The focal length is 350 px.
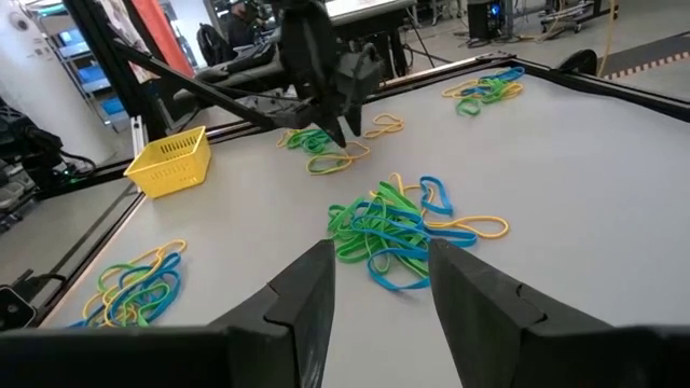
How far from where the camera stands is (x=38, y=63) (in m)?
3.161

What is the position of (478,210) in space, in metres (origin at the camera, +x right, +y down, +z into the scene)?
(0.122, 0.013, 0.334)

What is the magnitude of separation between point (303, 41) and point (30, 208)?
694 millimetres

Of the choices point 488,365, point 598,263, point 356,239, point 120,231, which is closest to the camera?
point 488,365

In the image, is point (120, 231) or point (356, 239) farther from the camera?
point (120, 231)

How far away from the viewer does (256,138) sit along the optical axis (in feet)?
2.335

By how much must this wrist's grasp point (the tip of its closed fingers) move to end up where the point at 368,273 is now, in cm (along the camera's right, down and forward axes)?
(0.5, 4.6, 18.9)

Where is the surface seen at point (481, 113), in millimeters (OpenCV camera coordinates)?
(200, -126, 533)

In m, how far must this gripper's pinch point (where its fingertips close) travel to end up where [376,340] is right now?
0.153

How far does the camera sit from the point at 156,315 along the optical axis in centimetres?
31.7

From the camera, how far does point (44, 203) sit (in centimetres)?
70.3

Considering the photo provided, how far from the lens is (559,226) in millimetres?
288

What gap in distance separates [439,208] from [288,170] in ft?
0.871

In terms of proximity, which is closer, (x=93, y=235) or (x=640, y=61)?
(x=93, y=235)

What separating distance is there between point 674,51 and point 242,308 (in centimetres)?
377.0

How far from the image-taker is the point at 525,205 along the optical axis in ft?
1.064

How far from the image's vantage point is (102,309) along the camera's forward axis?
1.114ft

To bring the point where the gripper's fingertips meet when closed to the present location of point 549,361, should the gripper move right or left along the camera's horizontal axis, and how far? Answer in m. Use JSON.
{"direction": "right", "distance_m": 0.019}

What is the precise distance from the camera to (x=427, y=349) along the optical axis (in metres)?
0.224

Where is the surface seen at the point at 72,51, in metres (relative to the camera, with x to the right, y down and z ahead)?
(-2.828, -1.483, 3.543)

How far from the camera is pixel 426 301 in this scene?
0.258 metres

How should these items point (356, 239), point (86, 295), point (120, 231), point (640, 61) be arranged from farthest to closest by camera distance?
point (640, 61), point (120, 231), point (86, 295), point (356, 239)

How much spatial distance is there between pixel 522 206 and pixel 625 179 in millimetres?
96

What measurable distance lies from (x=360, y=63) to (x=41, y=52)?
13.510 feet

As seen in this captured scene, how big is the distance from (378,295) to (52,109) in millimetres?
4162

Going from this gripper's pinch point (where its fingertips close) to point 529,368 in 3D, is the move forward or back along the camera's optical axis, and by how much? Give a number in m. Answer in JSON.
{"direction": "back", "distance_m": 0.053}

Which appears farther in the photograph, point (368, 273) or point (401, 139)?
point (401, 139)
